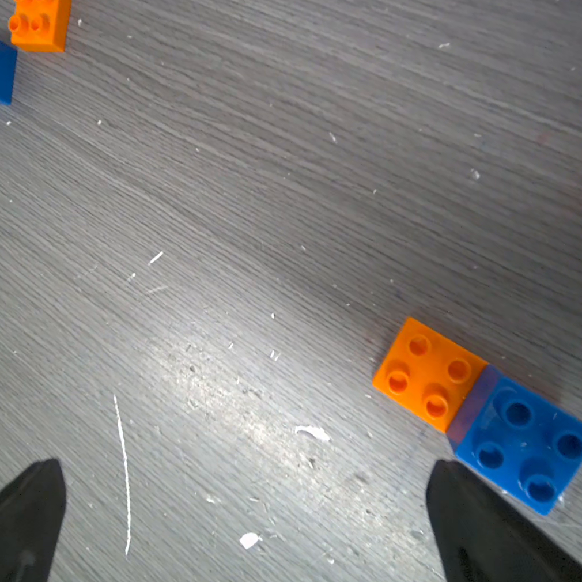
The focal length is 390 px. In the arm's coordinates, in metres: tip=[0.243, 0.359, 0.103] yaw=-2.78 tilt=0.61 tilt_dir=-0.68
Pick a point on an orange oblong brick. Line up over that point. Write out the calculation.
Orange oblong brick: pixel (429, 372)
Going straight down, the gripper lands at: (323, 387)
Gap right in the picture ≈ 0.044 m
Gap up in the picture ≈ 0.012 m
Picture right, in the arm's axes = (cos(yaw), sin(yaw)) = (cos(-2.78), sin(-2.78)) = (-0.935, -0.354)
Picture up, in the arm's axes = (-sin(yaw), cos(yaw)) = (0.354, -0.935)
Move = gap right * picture right + gap up * picture up = 0.044 * (-0.935, -0.354) + 0.012 * (0.354, -0.935) = (-0.037, -0.027) m
Goal = tip + move = (0.243, 0.359) + (-0.037, -0.027) = (0.206, 0.332) m
Length of the move = sqrt((-0.037)^2 + (-0.027)^2) = 0.046 m
Lined up already (within 0.02 m)? 0.046 >= 0.02, so no
